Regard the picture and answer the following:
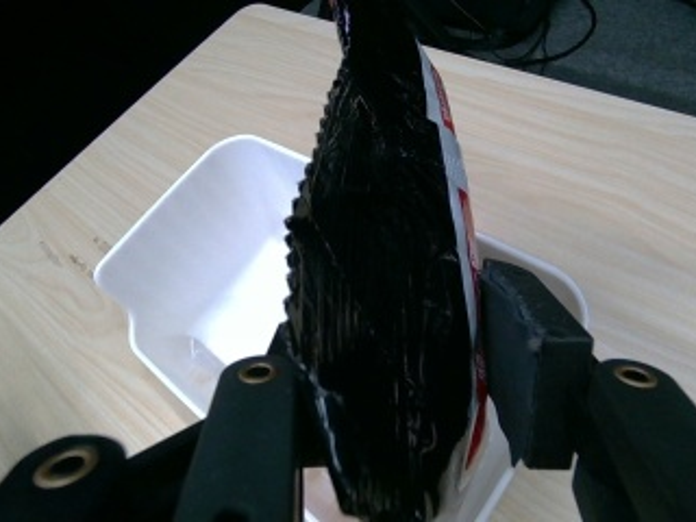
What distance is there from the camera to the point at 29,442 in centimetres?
33.7

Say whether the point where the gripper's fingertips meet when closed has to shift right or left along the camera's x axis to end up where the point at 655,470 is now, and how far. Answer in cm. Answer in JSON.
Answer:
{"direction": "right", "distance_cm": 1.9}

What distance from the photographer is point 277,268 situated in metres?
0.34

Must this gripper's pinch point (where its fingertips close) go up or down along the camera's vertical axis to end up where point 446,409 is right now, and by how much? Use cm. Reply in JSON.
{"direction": "down", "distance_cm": 1.8}

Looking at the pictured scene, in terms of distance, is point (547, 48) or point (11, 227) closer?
point (11, 227)

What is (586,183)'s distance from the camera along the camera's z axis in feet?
1.01

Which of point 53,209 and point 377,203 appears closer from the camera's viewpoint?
point 377,203

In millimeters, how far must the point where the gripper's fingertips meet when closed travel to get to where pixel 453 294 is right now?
33

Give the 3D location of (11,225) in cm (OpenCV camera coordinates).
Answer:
(-32.1, -3.4, 46.7)

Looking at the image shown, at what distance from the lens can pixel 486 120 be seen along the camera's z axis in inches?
14.18

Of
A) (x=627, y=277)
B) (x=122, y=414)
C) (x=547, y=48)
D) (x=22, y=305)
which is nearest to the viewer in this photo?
(x=627, y=277)

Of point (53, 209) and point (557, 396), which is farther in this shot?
point (53, 209)

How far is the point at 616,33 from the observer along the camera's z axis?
3.942 ft

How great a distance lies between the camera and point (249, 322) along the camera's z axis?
32.9 cm

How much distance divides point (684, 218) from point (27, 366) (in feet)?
1.55

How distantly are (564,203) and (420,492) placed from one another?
0.28 meters

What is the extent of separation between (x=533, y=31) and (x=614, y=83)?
29.0 cm

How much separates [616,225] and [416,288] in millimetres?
264

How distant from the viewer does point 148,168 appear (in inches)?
17.69

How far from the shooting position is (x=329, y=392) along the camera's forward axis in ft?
0.25

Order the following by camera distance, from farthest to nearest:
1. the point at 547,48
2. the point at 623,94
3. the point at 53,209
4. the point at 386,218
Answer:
the point at 547,48
the point at 623,94
the point at 53,209
the point at 386,218

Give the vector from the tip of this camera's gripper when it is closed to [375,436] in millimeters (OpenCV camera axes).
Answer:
(-10, 21, -37)

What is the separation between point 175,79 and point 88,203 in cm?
16.5

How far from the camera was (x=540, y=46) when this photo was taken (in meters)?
1.26

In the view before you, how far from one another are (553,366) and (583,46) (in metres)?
1.42

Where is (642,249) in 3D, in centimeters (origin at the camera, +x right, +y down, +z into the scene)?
(17.8, -0.7, 27.6)

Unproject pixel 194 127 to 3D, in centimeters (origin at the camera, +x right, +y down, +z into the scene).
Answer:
(-14.6, -12.8, 46.0)
